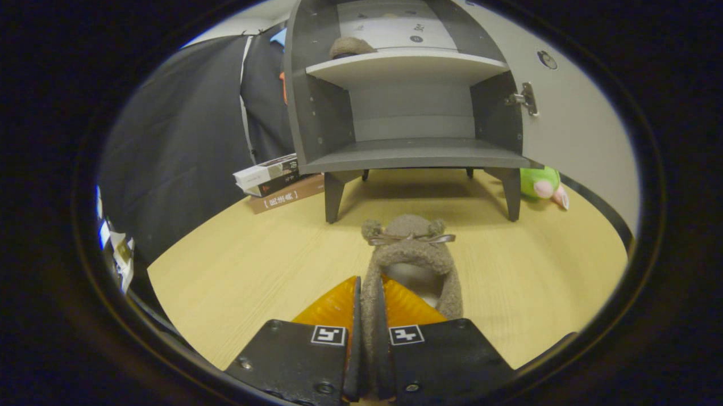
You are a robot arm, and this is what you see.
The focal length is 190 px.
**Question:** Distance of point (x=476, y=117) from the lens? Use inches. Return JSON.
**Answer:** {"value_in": 13.9}

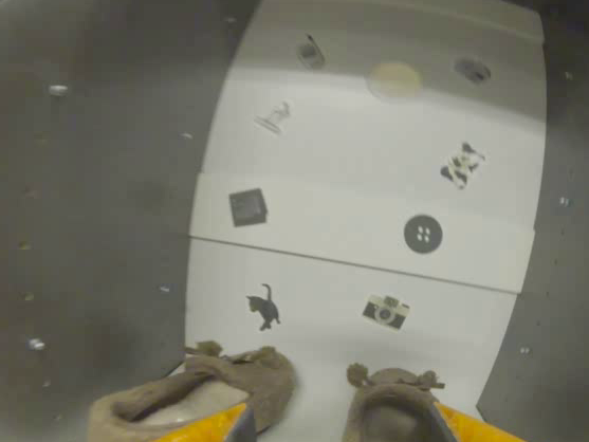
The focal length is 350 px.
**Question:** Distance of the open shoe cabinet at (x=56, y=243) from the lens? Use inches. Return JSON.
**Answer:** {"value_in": 6.8}

